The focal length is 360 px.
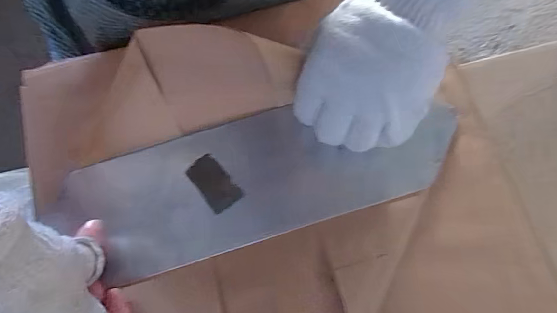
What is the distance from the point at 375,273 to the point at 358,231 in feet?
0.10

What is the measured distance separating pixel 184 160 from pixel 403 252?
0.18 metres

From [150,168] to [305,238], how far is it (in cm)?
13.9

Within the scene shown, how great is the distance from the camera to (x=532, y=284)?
0.26m

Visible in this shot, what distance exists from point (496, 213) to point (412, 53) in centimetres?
14.7

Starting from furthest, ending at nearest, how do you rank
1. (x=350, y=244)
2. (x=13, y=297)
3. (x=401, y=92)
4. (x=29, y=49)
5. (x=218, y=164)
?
1. (x=29, y=49)
2. (x=218, y=164)
3. (x=350, y=244)
4. (x=401, y=92)
5. (x=13, y=297)

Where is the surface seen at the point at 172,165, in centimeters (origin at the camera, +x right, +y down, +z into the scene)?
(-8.7, 0.7, 29.5)

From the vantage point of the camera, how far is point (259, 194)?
282 mm

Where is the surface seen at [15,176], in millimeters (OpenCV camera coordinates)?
(-239, 18, 327)

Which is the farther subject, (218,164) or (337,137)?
(218,164)

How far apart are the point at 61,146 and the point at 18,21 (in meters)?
1.35

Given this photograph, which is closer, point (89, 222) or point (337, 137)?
point (337, 137)

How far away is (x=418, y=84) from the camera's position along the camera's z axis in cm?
23.3

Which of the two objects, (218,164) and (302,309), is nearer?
(302,309)

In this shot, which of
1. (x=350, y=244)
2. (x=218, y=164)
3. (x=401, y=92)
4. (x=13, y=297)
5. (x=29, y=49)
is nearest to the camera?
(x=13, y=297)

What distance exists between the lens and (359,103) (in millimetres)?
236

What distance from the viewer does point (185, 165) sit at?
0.29m

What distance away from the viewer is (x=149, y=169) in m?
0.30

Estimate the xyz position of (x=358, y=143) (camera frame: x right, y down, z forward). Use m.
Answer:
(0.056, -0.009, 0.252)

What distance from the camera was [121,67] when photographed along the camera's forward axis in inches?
10.25

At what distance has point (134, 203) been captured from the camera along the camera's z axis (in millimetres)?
293

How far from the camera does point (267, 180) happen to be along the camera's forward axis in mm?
285

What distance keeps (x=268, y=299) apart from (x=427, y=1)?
22.8cm
